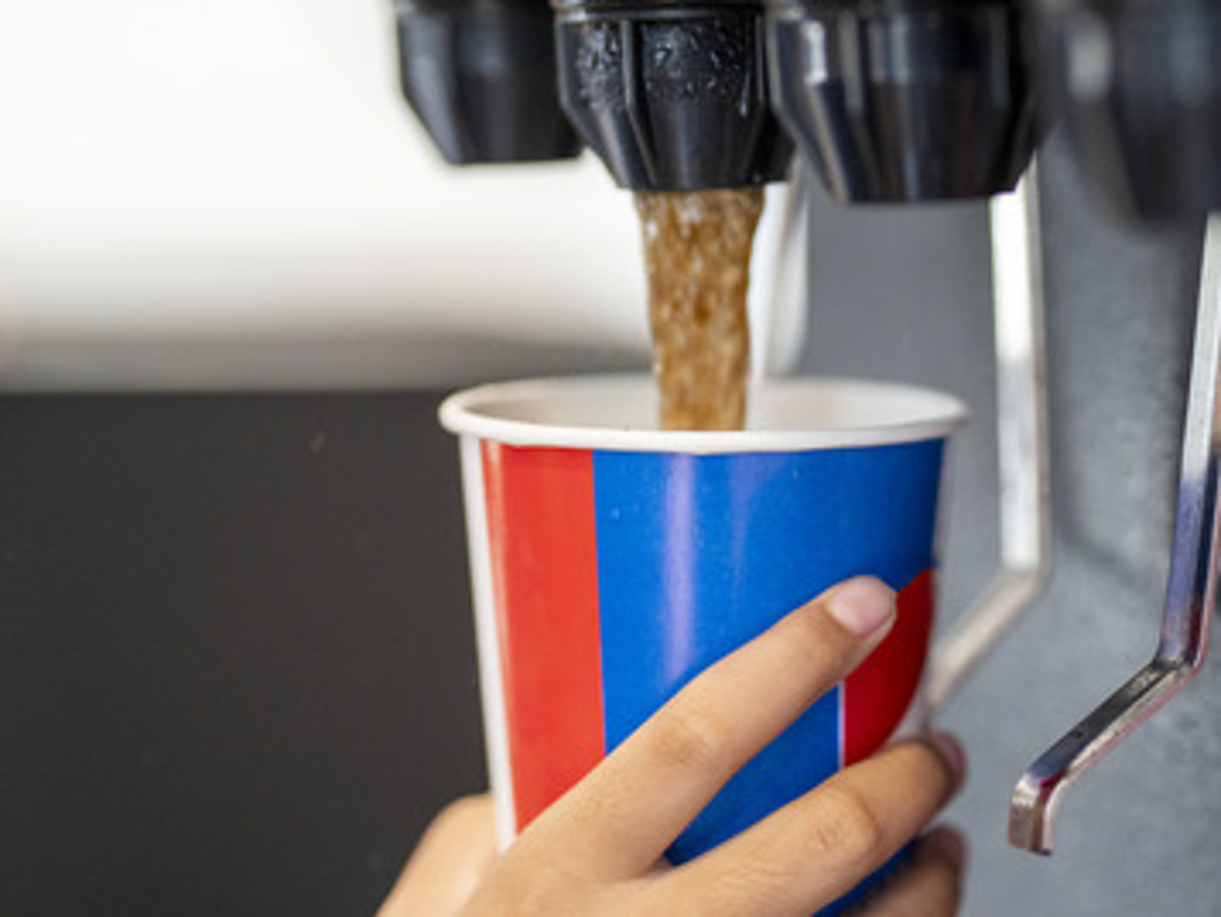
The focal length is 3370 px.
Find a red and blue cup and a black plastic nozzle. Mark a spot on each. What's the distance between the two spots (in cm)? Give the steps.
Red and blue cup: at (689, 569), depth ~ 57.3 cm
Black plastic nozzle: at (1174, 70), depth ~ 46.4 cm
Gap across the image ~ 10.5 cm
Depth gap = 57.3 - 46.4 = 10.9 cm
Distance = sqrt(gap across the image**2 + depth gap**2) = sqrt(10.5**2 + 10.9**2) = 15.1 cm
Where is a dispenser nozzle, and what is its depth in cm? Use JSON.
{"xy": [668, 73], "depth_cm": 54.6}
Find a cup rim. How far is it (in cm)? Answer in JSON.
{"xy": [634, 402], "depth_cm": 64.1}
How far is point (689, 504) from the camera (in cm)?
57.0
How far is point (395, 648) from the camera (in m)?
0.826
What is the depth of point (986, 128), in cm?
50.4
